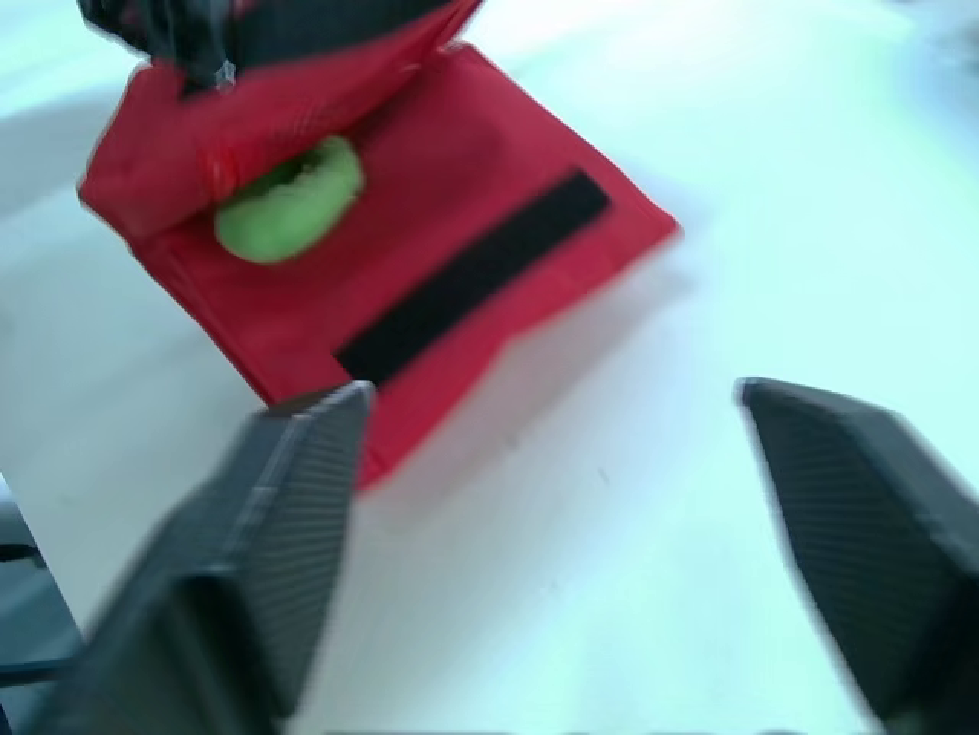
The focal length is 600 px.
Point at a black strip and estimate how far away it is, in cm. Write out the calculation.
Location: (471, 277)
Edges: (455, 256), (488, 299)
Size in pixels = sqrt((488 - 455)**2 + (299 - 256)**2) = 54 px
True size ~ 2.1 cm
Distance = focal length * true size / size in pixels = 600 * 2.1 / 54 = 23.3 cm
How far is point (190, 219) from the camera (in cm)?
21.2
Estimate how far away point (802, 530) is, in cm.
8.4
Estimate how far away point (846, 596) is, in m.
0.073
